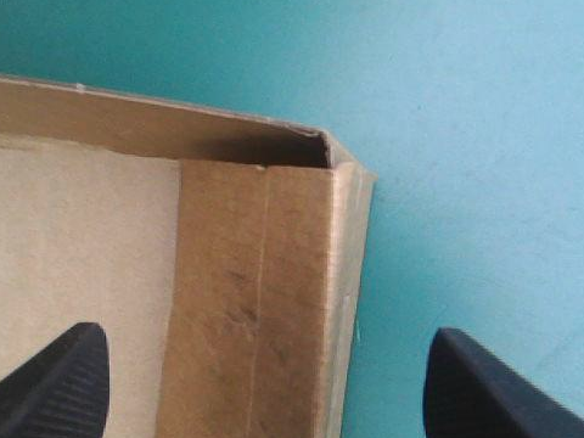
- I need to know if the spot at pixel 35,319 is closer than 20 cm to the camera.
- No
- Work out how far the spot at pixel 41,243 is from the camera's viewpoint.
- 26.0 cm
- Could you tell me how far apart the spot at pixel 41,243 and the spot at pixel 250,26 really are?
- 13.2 cm
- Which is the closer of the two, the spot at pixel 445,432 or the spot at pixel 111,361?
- The spot at pixel 445,432
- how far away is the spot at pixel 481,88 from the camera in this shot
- 24.7 cm
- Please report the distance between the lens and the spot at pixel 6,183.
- 25.7 cm
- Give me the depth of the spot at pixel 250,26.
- 26.0 cm
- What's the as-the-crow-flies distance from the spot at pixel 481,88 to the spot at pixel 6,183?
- 20.3 cm
